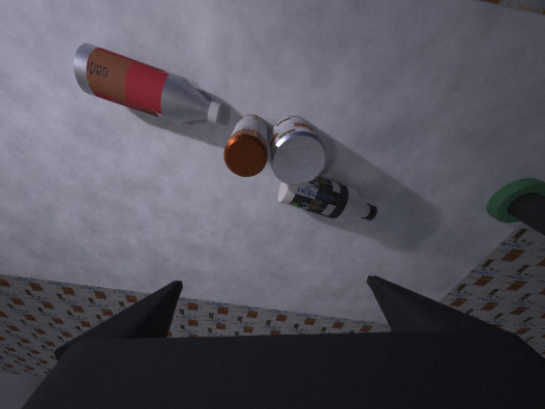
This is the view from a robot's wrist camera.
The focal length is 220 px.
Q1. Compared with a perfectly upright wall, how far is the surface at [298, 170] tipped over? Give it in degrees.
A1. 90

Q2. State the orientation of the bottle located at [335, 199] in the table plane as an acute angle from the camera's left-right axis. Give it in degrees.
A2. 21

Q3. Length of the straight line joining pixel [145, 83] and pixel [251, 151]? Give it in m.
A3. 0.174

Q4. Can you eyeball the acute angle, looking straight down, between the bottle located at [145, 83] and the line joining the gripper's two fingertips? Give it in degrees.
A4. 19

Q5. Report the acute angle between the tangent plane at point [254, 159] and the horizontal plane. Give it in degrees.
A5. 0

